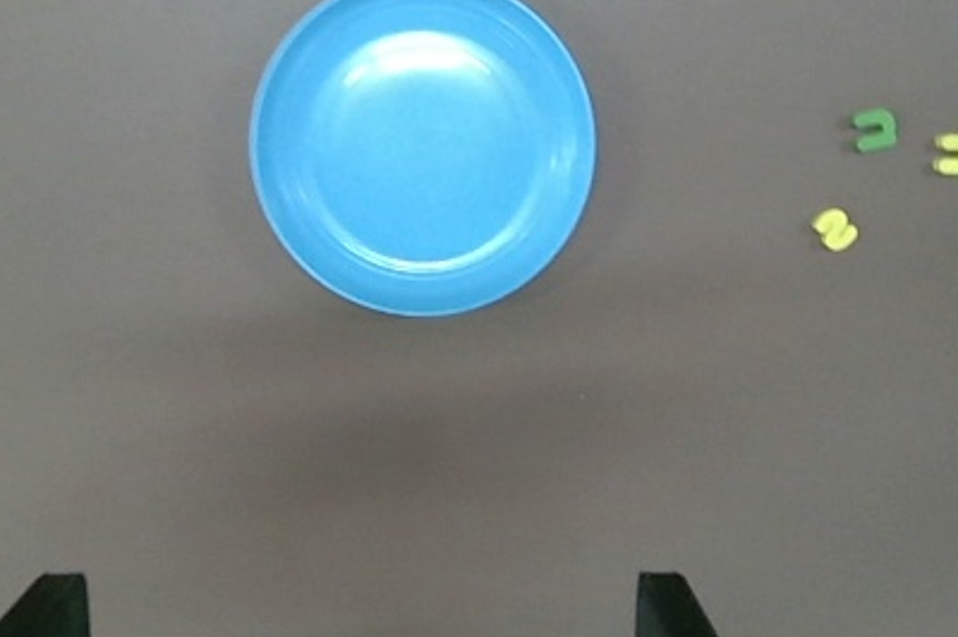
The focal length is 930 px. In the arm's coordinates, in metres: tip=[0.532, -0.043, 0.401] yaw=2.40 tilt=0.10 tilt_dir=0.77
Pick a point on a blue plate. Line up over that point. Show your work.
Blue plate: pixel (425, 142)
Where the gripper would land: (410, 222)
Offset right in the image ≈ 0.009 m
Offset up in the image ≈ 0.048 m
Image right, in the arm's axes = (cos(yaw), sin(yaw)) = (cos(2.40), sin(2.40)) = (-0.737, 0.675)
Image up, in the arm's axes = (-sin(yaw), cos(yaw)) = (-0.675, -0.737)
Move = offset right × image right + offset up × image up = 0.009 × (-0.737, 0.675) + 0.048 × (-0.675, -0.737) = (-0.039, -0.029) m
Goal = tip + move = (0.532, -0.043) + (-0.039, -0.029) = (0.493, -0.072) m
Distance to move = √((-0.039)² + (-0.029)²) = 0.049 m
Lined up to begin with (within 0.02 m)? 0.049 ≥ 0.02, so no
